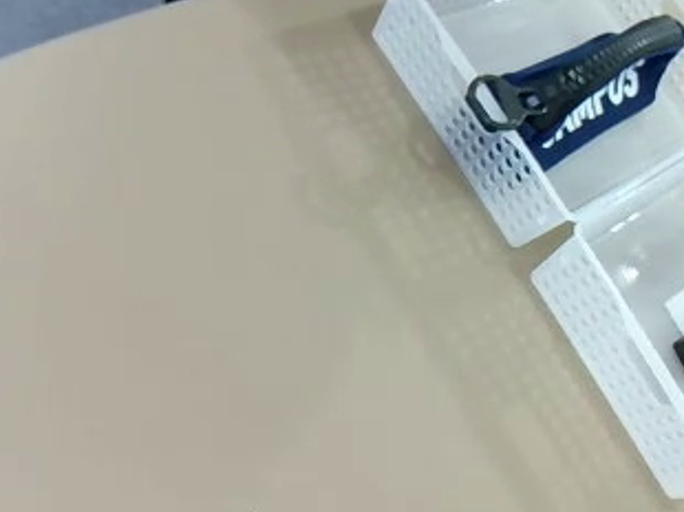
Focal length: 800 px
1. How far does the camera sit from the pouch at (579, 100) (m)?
0.535 metres
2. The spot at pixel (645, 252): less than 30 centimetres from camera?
no
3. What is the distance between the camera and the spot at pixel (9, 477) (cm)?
38.2 centimetres
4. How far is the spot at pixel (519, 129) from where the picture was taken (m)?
0.547 metres
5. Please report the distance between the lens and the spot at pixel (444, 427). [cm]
48.2 centimetres
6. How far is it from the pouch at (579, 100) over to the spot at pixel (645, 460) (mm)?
260 millimetres
